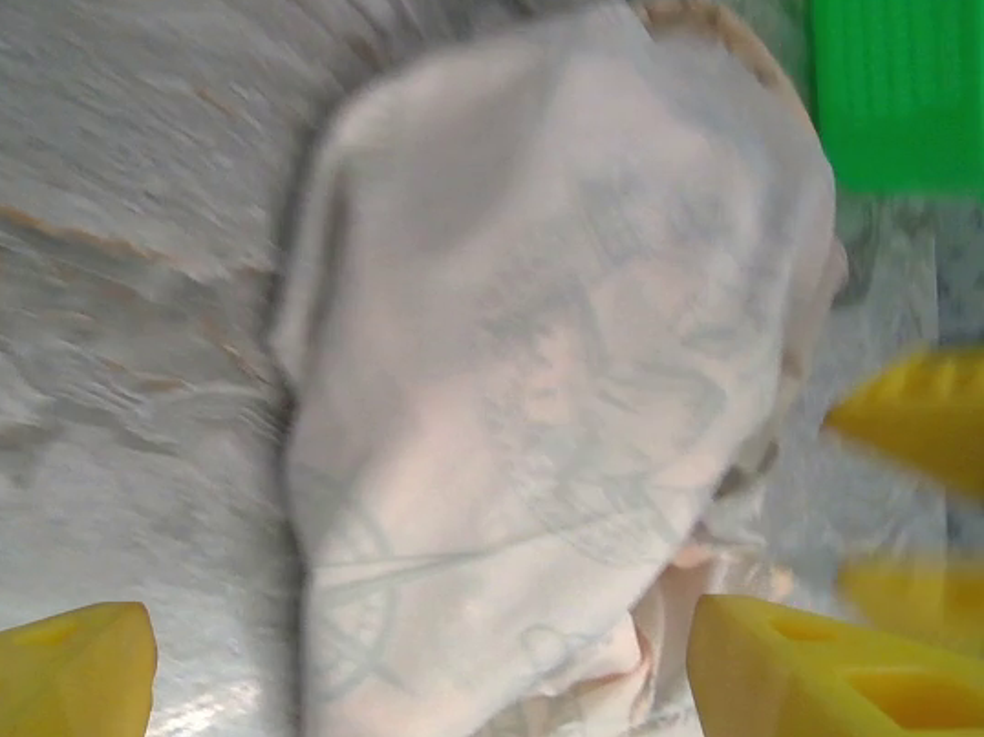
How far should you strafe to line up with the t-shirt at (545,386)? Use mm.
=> right 36 mm
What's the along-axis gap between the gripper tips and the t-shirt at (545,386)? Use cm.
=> around 11.1 cm
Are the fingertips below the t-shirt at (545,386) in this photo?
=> yes
